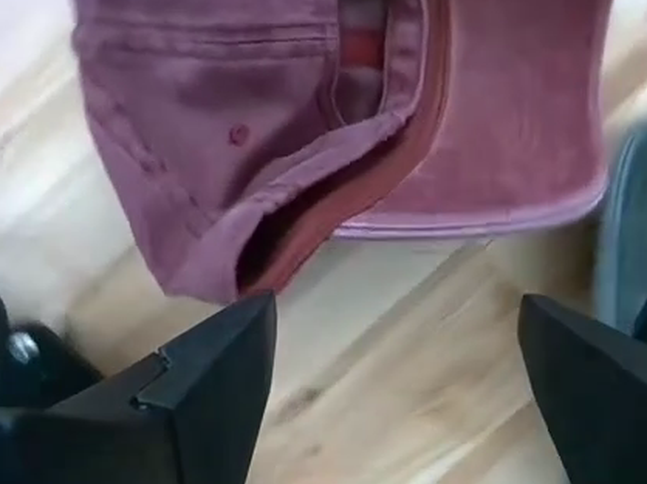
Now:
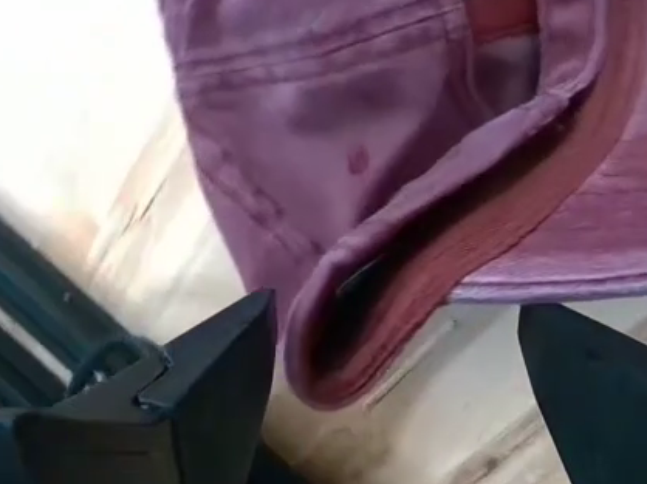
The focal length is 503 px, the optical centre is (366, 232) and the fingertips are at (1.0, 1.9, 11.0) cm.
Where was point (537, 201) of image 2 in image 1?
[383, 181]
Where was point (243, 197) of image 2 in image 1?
[133, 147]
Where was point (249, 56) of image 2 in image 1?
[155, 29]
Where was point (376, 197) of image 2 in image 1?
[252, 165]
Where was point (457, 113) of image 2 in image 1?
[319, 113]
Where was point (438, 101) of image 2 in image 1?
[309, 101]
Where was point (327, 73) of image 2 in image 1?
[227, 59]
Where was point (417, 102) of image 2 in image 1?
[292, 99]
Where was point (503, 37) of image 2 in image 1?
[360, 67]
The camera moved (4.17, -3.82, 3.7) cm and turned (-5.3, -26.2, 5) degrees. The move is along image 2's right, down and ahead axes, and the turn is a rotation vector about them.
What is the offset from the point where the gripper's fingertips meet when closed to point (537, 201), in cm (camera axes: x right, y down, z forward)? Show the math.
In image 1: (383, 181)
Lens distortion: small
Without the rotation = (383, 181) rotated by (5.3, 26.2, -5) degrees = (629, 110)
Shift in x = 629 − 537 = 92 px
Pixels from centre = 629 − 366 = 263 px
Depth = (focal length × move right − pixels from centre × move ahead) / shift = (503 × 4.17 − 263 × 3.7) / 92 = (2097.51 − 973.1) / 92 = 1124.41 / 92 = 12.2 cm
Right of the camera = (x − centre x) × depth / focal length = (537 − 366) × 12.2 / 503 = 4.1 cm
Down from the camera = (y − centre y) × depth / focal length = (201 − 232) × 12.2 / 503 = -0.8 cm
From the fingertips = (right, down, depth) − fingertips = (4.1, -0.8, 12.2) − (1.0, 1.9, 11.0) = (3.1, -2.7, 1.2) cm
Between the fingers? no
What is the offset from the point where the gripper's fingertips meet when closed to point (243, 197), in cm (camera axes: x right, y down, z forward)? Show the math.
In image 1: (133, 147)
Lens distortion: small
Without the rotation = (133, 147) rotated by (5.3, 26.2, -5) degrees = (368, 118)
Shift in x = 368 − 243 = 125 px
Pixels from centre = 368 − 366 = 2 px
Depth = (focal length × move right − pixels from centre × move ahead) / shift = (503 × 4.17 − 2 × 3.7) / 125 = (2097.51 − 7.4) / 125 = 2090.11 / 125 = 16.7 cm
Right of the camera = (x − centre x) × depth / focal length = (243 − 366) × 16.7 / 503 = -4.1 cm
Down from the camera = (y − centre y) × depth / focal length = (197 − 232) × 16.7 / 503 = -1.2 cm
From the fingertips = (right, down, depth) − fingertips = (-4.1, -1.2, 16.7) − (1.0, 1.9, 11.0) = (-5.1, -3.1, 5.7) cm
Between the fingers? no
